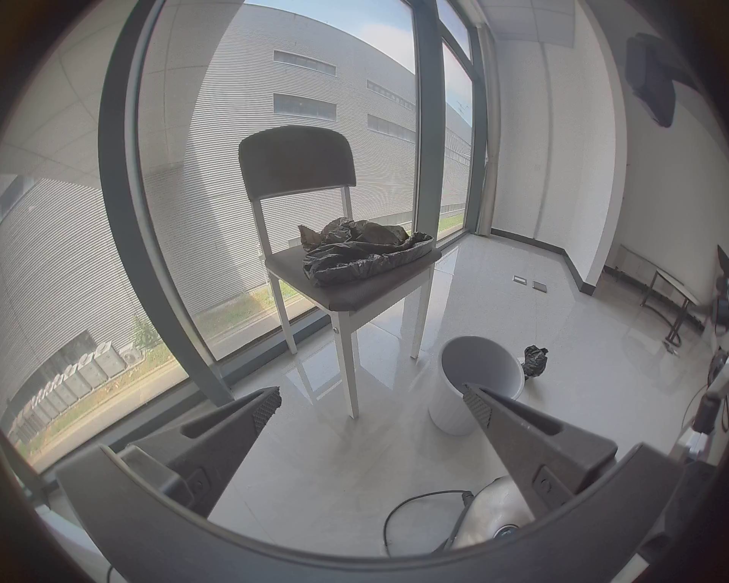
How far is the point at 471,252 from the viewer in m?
1.792

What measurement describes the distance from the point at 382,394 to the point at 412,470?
258 millimetres

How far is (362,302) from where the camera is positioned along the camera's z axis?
0.328 m

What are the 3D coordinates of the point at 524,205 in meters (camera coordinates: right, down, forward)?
(2.161, -1.179, 2.065)

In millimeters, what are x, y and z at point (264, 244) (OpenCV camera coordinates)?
(-291, -140, 528)

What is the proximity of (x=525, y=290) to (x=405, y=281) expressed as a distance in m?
1.308

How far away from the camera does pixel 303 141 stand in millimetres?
482

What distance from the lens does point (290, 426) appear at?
1.673 feet

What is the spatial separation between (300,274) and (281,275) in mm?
81

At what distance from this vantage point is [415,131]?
3.497ft

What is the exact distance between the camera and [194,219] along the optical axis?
43.2cm

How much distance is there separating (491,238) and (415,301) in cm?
200.9

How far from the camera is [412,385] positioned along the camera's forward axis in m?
0.644

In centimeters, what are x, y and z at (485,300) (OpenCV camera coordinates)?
(73.8, 5.1, 108.5)

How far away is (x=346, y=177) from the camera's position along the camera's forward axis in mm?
640

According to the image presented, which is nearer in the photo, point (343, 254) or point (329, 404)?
point (343, 254)

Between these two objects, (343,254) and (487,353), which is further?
(487,353)

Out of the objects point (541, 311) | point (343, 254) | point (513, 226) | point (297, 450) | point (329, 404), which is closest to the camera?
point (343, 254)

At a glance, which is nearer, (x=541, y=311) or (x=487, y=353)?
(x=487, y=353)

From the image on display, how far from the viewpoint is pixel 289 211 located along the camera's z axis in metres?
0.593

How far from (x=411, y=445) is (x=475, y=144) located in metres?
2.986

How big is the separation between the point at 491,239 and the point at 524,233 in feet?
1.921

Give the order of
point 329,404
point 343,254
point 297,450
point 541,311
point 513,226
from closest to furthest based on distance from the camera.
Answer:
point 343,254 < point 297,450 < point 329,404 < point 541,311 < point 513,226
